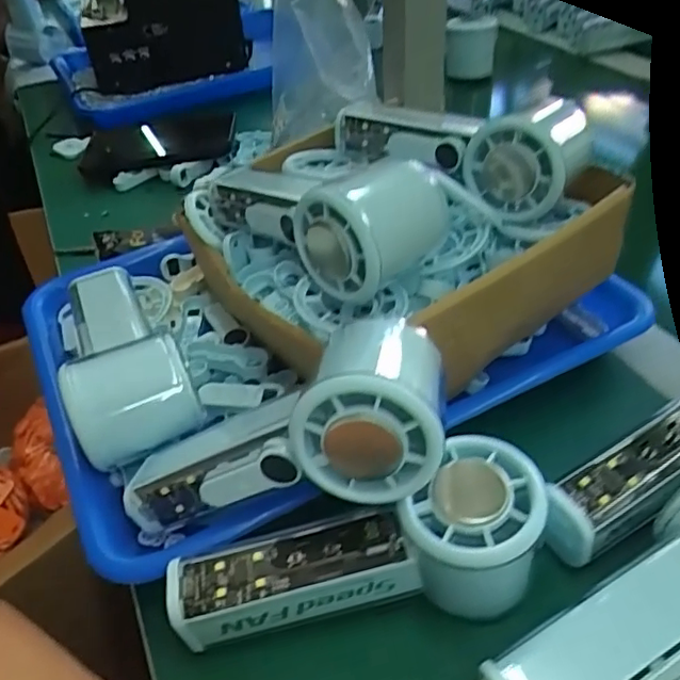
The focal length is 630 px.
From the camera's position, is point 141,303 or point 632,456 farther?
point 141,303

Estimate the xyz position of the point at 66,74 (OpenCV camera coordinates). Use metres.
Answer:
(-0.348, -0.339, 0.802)

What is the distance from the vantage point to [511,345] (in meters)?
0.36

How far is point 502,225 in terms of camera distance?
0.35 metres

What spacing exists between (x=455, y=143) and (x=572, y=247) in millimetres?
96

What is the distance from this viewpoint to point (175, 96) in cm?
64.4

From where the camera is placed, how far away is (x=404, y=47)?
519 millimetres

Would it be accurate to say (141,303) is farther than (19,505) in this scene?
No

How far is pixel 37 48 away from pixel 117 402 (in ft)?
2.31

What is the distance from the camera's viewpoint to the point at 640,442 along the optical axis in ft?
0.92

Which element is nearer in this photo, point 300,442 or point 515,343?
point 300,442

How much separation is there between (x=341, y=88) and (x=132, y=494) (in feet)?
1.02

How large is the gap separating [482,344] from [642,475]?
0.10 metres

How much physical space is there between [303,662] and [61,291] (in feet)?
0.91

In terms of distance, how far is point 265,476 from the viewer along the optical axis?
10.21 inches

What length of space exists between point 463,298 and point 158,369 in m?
0.15

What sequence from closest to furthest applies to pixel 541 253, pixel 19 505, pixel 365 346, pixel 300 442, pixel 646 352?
pixel 300 442
pixel 365 346
pixel 541 253
pixel 646 352
pixel 19 505

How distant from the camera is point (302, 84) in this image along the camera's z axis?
0.53 m

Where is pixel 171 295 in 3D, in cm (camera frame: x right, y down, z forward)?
(-11.4, -3.0, 42.5)

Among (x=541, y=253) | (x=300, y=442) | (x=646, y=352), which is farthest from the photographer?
(x=646, y=352)

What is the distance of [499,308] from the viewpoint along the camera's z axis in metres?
0.32

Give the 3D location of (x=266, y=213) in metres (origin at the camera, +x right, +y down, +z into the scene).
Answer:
(-0.040, -0.070, 0.348)

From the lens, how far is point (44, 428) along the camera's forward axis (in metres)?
0.72
